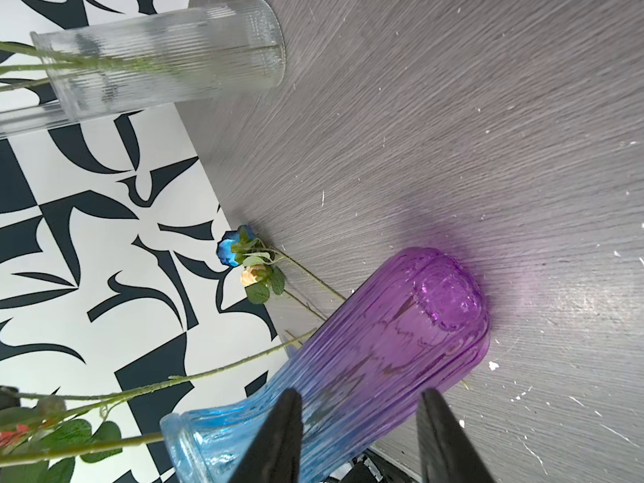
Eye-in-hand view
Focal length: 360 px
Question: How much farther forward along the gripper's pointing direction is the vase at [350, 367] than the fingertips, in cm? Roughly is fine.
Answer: 10 centimeters along the approach axis.

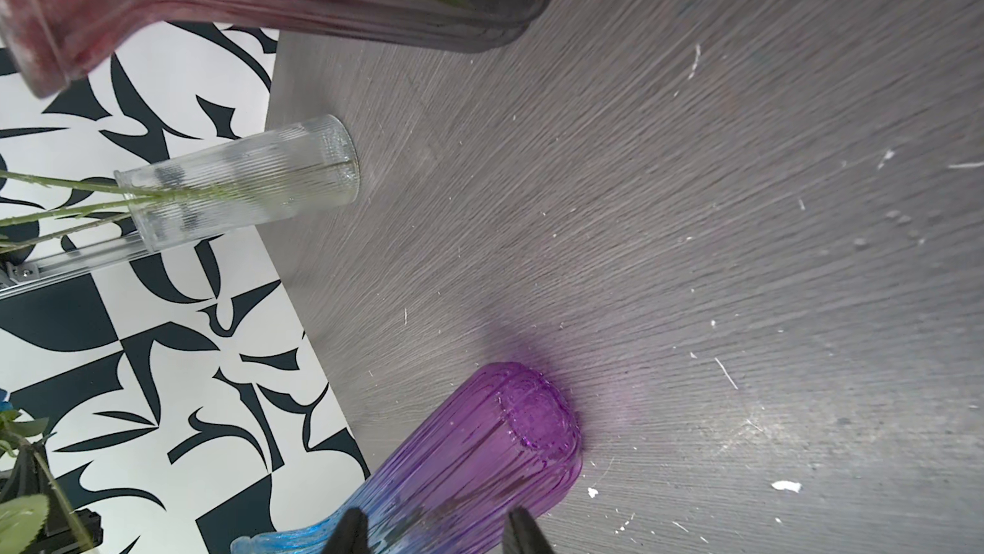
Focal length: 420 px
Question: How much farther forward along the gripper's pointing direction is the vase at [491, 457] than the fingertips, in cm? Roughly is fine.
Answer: 14 centimeters along the approach axis.

